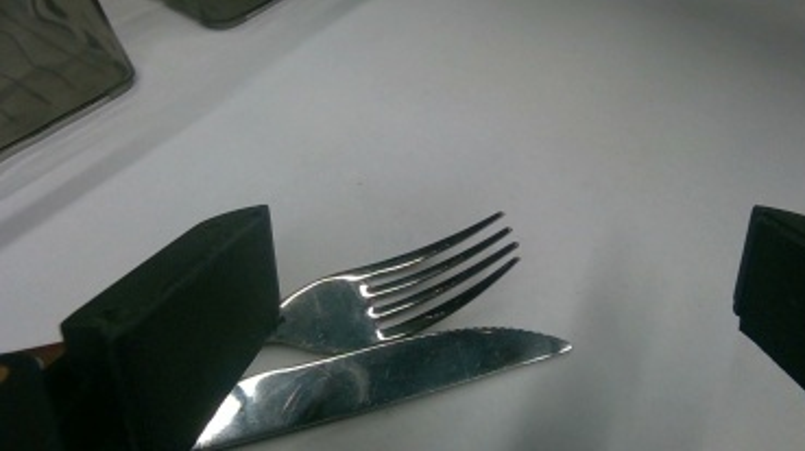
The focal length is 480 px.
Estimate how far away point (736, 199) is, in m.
0.173
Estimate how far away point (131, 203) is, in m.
0.145
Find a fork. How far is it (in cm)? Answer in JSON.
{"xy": [345, 314], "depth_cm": 12.9}
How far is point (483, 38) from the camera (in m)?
0.218
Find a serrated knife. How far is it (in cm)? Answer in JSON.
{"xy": [291, 399], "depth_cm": 11.4}
